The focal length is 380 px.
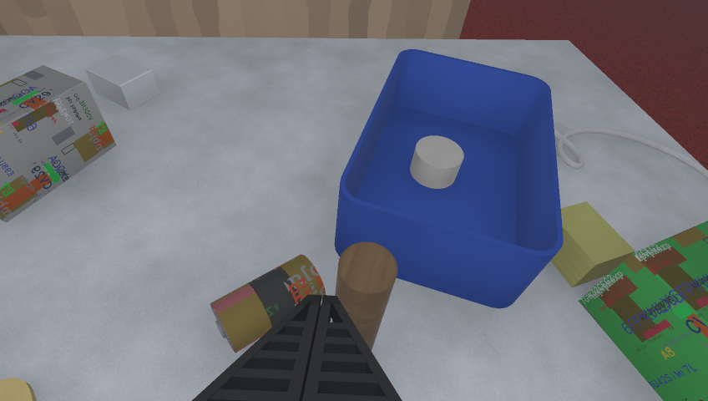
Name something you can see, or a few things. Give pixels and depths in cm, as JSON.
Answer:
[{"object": "bin", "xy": [483, 188], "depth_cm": 27.2}, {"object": "box", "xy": [45, 135], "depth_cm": 22.3}, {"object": "block", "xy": [588, 246], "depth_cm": 21.6}, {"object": "cap", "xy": [436, 161], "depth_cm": 25.6}, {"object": "cylinder", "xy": [366, 286], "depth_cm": 13.5}, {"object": "battery", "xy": [265, 301], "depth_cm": 17.8}]

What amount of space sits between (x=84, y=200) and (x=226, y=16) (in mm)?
516

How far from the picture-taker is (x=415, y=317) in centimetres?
20.6

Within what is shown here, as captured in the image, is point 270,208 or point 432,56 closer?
point 270,208

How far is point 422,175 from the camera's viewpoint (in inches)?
10.33

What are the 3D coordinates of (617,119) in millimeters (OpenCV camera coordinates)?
(240, -74, 351)

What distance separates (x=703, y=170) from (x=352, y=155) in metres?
0.296

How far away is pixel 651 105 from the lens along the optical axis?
1842mm

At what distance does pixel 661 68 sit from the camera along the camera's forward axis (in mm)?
2105

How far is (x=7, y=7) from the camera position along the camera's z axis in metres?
0.587

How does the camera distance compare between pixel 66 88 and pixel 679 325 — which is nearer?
pixel 679 325

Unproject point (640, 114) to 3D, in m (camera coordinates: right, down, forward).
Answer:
(0.269, -0.081, 0.360)

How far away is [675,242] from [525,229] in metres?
0.069

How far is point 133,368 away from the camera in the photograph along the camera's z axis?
17.8 cm

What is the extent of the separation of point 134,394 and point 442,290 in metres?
0.158

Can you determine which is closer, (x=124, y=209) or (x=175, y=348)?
(x=175, y=348)

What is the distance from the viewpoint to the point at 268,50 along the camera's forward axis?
1.234ft

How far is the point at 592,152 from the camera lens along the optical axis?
31.5cm
